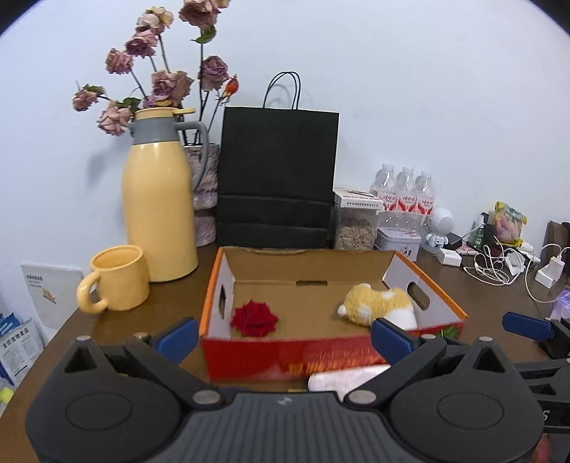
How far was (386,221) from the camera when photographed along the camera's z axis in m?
0.664

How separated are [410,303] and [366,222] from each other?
28.8 centimetres

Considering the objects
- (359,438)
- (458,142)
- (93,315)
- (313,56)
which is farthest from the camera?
(458,142)

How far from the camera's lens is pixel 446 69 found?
52.3 centimetres

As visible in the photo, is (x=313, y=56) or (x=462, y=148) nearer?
(x=313, y=56)

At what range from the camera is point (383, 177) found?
2.112 ft

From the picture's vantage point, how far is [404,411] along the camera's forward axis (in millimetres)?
51

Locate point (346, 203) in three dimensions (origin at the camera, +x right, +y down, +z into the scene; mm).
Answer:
(123, -111, 525)

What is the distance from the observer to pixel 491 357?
70 mm

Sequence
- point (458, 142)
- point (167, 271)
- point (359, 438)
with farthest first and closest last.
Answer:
1. point (458, 142)
2. point (167, 271)
3. point (359, 438)

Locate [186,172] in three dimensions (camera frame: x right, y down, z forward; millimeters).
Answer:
(-175, -150, 428)

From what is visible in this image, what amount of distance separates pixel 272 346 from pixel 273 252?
22.6 centimetres

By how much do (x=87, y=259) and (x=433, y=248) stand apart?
3.658ft

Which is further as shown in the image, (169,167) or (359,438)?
(169,167)

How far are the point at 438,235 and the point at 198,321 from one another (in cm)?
68.0

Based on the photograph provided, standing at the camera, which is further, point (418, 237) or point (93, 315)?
point (418, 237)

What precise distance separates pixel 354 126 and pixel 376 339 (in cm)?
62.5

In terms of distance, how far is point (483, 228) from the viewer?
2.272 ft

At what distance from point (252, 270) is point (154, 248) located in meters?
0.180

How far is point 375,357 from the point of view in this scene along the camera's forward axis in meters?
0.277

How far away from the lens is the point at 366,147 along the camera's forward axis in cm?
63.2

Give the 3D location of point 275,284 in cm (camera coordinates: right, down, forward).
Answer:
(-1.8, 4.9, 47.4)

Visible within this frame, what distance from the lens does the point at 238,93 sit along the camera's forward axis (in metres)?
0.563
